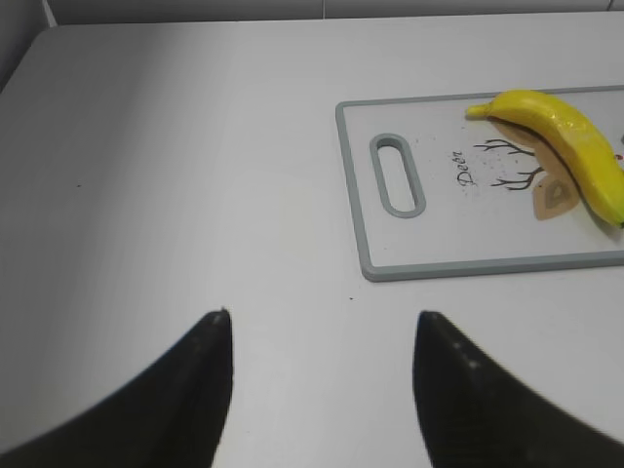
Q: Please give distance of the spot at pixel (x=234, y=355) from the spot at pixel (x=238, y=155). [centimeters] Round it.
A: 21
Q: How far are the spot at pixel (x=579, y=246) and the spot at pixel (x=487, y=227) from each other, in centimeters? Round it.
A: 7
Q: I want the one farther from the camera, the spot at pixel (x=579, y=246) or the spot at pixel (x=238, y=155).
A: spot at pixel (x=238, y=155)
